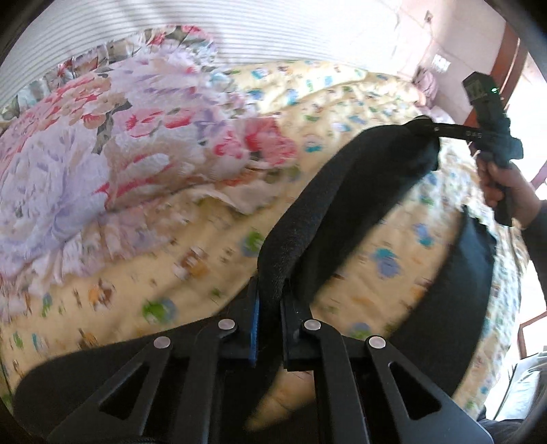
Q: distance camera the surface at (124, 318)
Answer in cm. Roughly is fine. Number only.
A: 13
Q: In this picture, how far from the camera is the surface at (344, 254), in cm? Roughly is fine. Number only.
A: 17
Q: Work out how far the surface at (286, 164) is from the camera's viewpoint. Answer in cm. Roughly is fine. Number only.
A: 23
Q: Which has the larger depth value, the surface at (227, 216) or the surface at (185, 309)?
A: surface at (227, 216)
Q: What is the distance between the camera and the surface at (150, 119), in cm? Roughly is fine. Number only.
A: 16
Q: Estimate the distance between the camera and the surface at (115, 254). Answer in cm. Roughly is fine. Number only.
A: 15
Q: how far between the surface at (227, 216) and the surface at (344, 254)
Answer in cm. Roughly is fine. Number only.
A: 11
